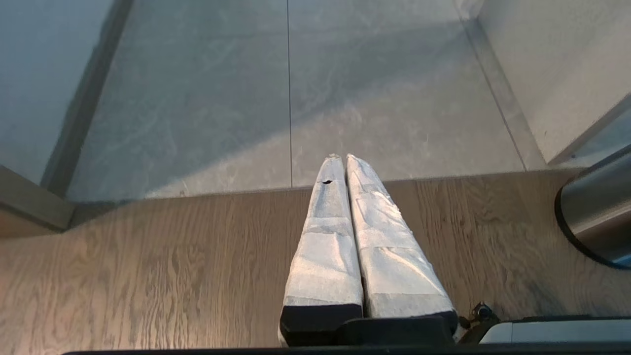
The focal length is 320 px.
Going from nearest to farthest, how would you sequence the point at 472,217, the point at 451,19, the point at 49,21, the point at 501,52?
1. the point at 472,217
2. the point at 49,21
3. the point at 501,52
4. the point at 451,19

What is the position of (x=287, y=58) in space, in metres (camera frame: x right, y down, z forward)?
(-0.087, -0.413, 1.055)

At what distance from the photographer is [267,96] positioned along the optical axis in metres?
0.98

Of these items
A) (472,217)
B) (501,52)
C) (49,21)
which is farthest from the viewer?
(501,52)

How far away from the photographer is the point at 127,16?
3.903ft

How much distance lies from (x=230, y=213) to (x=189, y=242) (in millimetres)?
117

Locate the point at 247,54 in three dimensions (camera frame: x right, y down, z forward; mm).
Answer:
(-222, -431, 1070)

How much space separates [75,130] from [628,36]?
129.3cm

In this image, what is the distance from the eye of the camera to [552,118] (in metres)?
0.79

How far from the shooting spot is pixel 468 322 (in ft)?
2.06

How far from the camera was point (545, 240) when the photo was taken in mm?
738

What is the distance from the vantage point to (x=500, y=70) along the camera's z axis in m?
0.99

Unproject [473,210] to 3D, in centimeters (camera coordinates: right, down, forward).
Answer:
(39.2, 6.7, 77.8)

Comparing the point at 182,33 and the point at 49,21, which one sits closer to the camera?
the point at 49,21

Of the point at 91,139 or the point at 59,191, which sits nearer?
the point at 59,191

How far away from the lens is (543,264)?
2.342 ft

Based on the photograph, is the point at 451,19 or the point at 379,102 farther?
the point at 451,19

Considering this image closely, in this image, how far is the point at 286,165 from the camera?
0.86m

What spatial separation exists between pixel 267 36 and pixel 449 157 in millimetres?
731

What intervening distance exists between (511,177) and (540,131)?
152 mm

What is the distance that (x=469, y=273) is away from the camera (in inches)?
28.04

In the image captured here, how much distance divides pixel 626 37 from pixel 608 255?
1.429 feet

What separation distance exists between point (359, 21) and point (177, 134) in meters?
0.74
